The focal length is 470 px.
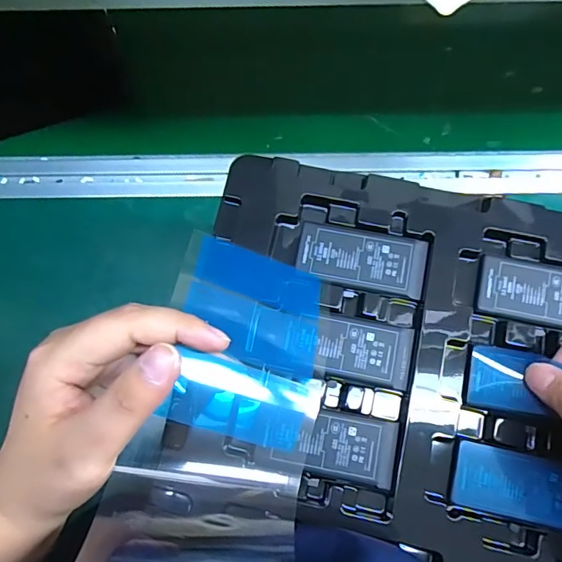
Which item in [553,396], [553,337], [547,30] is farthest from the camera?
[547,30]

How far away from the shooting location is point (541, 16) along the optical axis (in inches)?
18.79

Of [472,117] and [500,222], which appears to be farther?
[472,117]

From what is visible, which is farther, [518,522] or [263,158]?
[263,158]

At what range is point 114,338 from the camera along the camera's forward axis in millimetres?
196

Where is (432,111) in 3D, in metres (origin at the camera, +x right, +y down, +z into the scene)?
(0.157, -0.176, 0.510)

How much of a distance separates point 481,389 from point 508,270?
2.89 inches

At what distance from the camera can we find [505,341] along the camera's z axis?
0.272m

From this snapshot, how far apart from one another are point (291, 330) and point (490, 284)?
12.3 centimetres

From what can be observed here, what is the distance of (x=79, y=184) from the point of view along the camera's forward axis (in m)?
0.475

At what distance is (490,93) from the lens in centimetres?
50.5

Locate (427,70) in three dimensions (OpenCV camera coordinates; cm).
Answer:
(14.8, -21.3, 49.9)

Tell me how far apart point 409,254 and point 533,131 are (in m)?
0.324

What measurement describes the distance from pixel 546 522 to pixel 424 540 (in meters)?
0.068

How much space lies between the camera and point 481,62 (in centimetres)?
49.7

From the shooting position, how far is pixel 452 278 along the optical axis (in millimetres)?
283

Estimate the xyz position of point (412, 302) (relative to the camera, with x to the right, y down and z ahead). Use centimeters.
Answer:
(7.9, 1.3, 28.6)

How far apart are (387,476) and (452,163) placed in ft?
1.081

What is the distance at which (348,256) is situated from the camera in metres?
0.290

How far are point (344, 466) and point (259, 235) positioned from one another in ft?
0.469

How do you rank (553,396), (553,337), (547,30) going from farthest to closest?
1. (547,30)
2. (553,337)
3. (553,396)

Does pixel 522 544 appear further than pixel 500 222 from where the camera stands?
No

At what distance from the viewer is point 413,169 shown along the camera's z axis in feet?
1.541
